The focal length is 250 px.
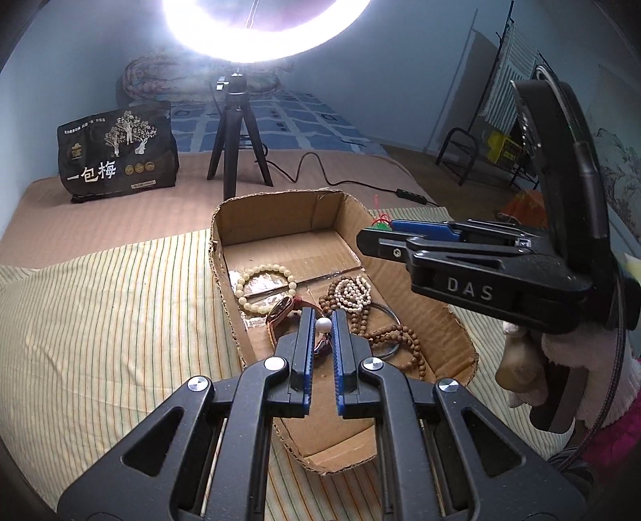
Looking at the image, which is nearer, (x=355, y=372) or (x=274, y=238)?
(x=355, y=372)

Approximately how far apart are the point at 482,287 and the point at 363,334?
16.0cm

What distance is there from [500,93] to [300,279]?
1.989 meters

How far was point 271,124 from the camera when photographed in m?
0.691

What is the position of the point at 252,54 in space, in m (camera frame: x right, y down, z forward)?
(-0.081, -0.234, 0.212)

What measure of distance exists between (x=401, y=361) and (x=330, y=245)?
0.163 m

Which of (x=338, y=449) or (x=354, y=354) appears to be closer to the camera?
(x=354, y=354)

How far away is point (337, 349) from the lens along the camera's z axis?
8.5cm

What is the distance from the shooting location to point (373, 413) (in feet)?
0.204

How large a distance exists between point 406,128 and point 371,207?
1.698 meters

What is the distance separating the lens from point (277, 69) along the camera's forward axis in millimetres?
803

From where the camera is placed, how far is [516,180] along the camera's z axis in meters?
2.295

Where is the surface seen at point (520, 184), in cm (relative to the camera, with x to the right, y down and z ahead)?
(252.6, -86.7, 228.2)

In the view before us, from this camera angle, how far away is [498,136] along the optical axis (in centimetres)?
145.2

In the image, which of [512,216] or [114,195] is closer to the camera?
[114,195]

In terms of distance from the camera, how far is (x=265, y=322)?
0.202 m

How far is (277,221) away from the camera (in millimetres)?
289
